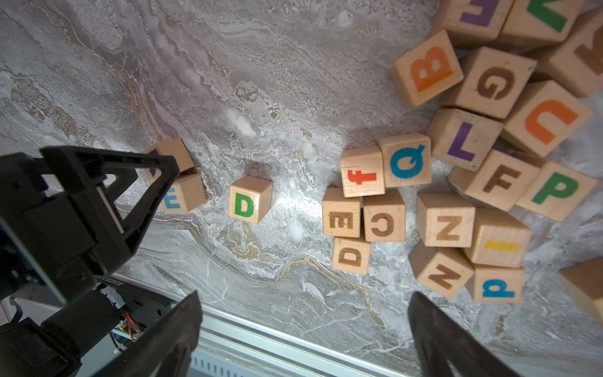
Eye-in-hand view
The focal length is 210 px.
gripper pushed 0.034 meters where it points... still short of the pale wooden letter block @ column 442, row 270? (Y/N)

Y

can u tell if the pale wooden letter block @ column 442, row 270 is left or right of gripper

right

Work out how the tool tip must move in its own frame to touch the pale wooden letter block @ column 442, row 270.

0.107 meters to the right; 0.038 meters down; 0.055 meters forward

